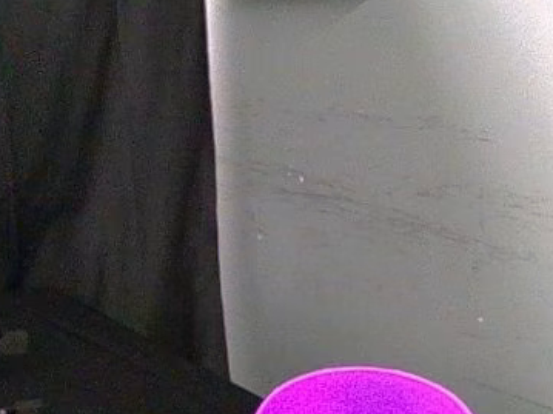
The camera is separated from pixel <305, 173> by 95.8 centimeters.
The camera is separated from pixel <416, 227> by 83.2 centimeters.
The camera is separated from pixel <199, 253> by 100.7 centimeters.
